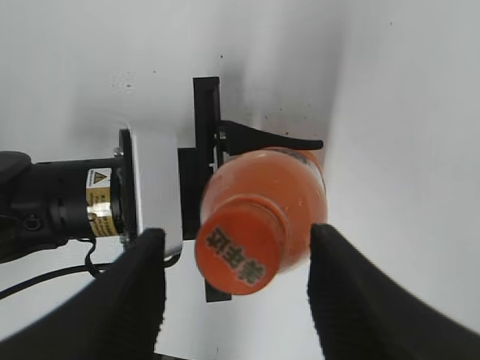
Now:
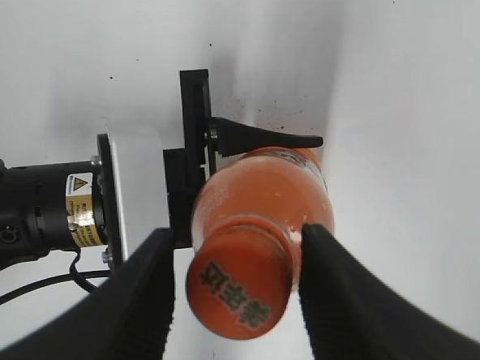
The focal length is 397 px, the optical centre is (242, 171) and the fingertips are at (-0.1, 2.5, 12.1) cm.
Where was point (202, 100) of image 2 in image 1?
[212, 104]
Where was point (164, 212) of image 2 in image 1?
[176, 203]
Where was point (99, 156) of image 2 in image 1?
[121, 148]
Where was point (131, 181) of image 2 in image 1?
[149, 169]
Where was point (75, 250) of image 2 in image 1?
[90, 240]
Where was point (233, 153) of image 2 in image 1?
[240, 152]
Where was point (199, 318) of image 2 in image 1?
[204, 275]
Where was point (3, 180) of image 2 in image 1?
[29, 173]
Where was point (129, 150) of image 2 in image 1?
[148, 144]
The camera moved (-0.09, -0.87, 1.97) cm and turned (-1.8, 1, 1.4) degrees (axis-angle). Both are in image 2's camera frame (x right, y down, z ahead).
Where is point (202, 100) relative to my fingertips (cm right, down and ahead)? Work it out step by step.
Same point in image 1: (212, 104)
Lens distortion: small
Corrected for the turn = (212, 104) rotated by (1.8, -1, -1.4) degrees = (203, 92)
Parallax in y = 92 - 100 = -8 px, too small to triangulate
Depth by eye ≈ 24.1 cm
Right of the camera = (x - centre x) × depth / focal length = (202 - 242) × 24.1 / 397 = -2.4 cm
Down from the camera = (y - centre y) × depth / focal length = (100 - 171) × 24.1 / 397 = -4.3 cm
From the fingertips = (right, down, depth) - fingertips = (-2.4, -4.3, 24.1) - (-0.1, 2.5, 12.1) = (-2.3, -6.8, 12.0) cm
Between the fingers? no
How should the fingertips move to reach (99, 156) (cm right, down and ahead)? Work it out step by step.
Same point in image 1: (121, 148)
Lens distortion: small
Corrected for the turn = (121, 148) rotated by (1.8, -1, -1.4) degrees = (112, 138)
Parallax in y = 138 - 156 = -18 px
Pixels from centre = 138 - 171 = -33 px
Depth = (focal length × move down - pixels from centre × move ahead) / parallax = (397 × (-0.87) - (-33) × 1.97) / (-18) = (-345.39 - (-65.01)) / (-18) = -280.38 / (-18) = 15.6 cm
Right of the camera = (x - centre x) × depth / focal length = (99 - 242) × 15.6 / 397 = -5.6 cm
Down from the camera = (y - centre y) × depth / focal length = (156 - 171) × 15.6 / 397 = -0.6 cm
From the fingertips = (right, down, depth) - fingertips = (-5.6, -0.6, 15.6) - (-0.1, 2.5, 12.1) = (-5.5, -3.1, 3.5) cm
Between the fingers? no
